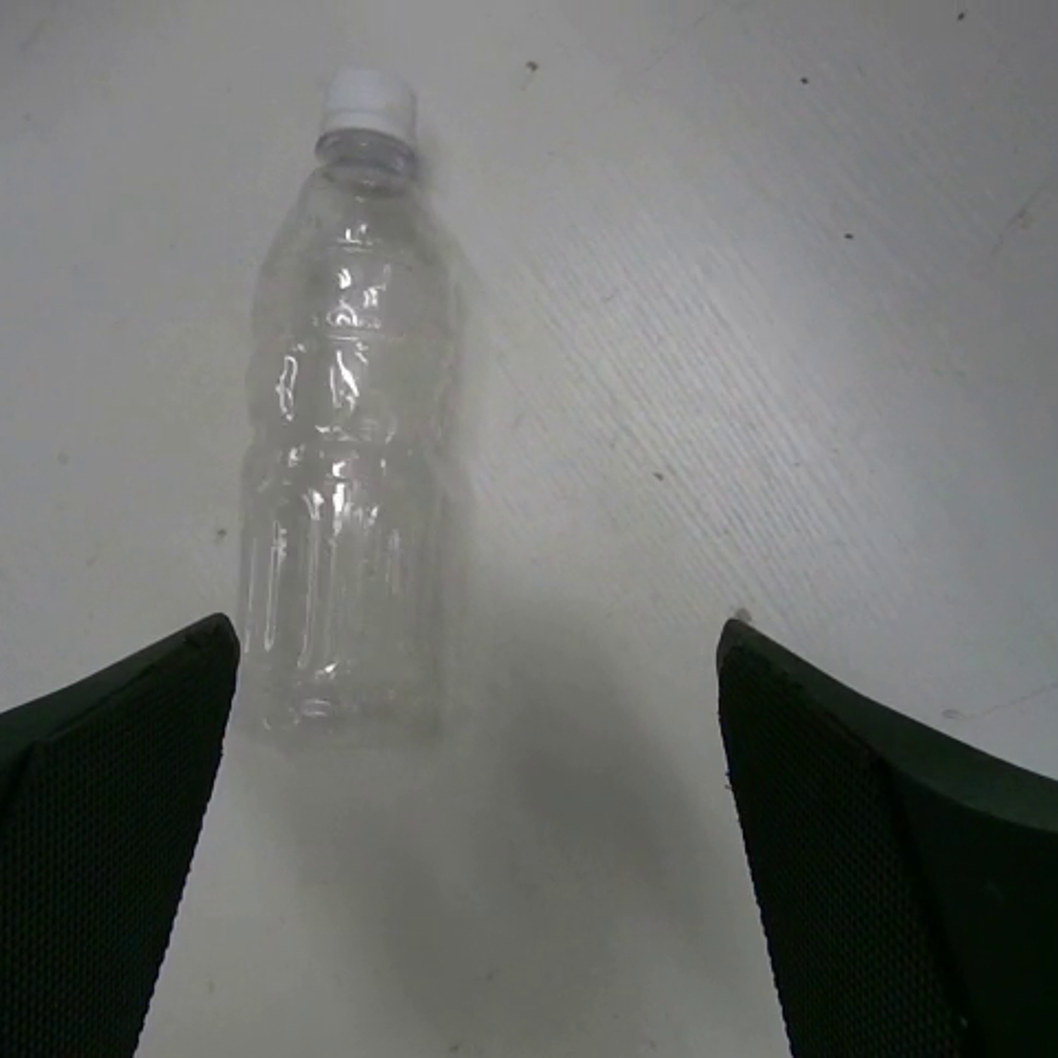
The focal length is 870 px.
distance from camera to the bottle? About 31.1 cm from the camera.
how big is the bottle lengthwise 24.1 cm.
Not the length, the width: how wide is the bottle? About 7.9 cm, judging by the image.
